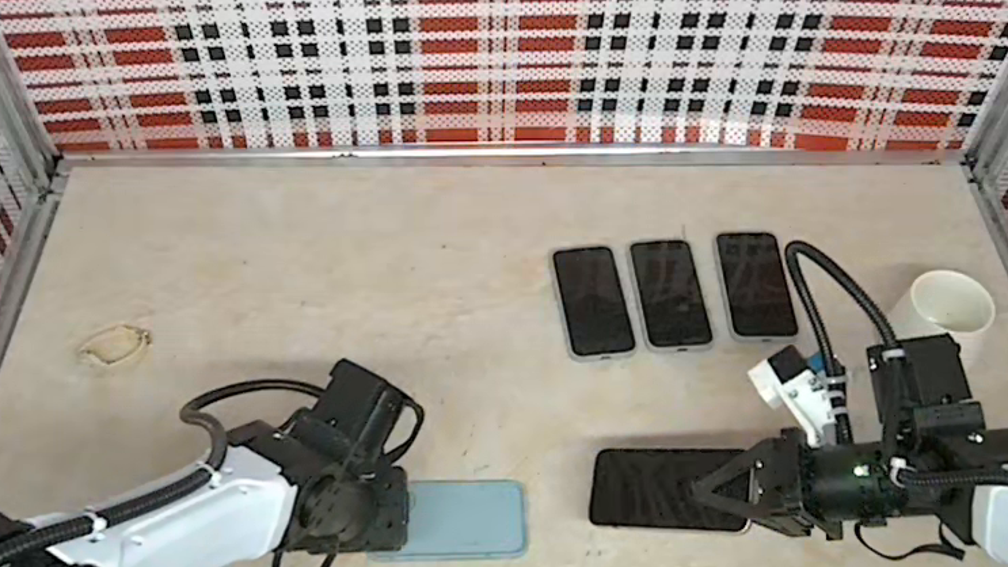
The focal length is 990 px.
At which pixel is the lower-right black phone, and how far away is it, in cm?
(669, 281), 117.6 cm
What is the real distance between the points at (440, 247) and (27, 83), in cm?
52.7
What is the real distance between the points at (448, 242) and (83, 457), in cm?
44.9
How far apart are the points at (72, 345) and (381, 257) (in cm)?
34.4
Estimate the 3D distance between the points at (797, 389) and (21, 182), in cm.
96.0
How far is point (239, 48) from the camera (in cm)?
116.4
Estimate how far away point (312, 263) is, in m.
1.12
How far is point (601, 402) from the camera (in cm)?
102.7
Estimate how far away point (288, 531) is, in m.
0.65
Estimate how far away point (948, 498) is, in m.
0.64
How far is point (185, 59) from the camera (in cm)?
117.2
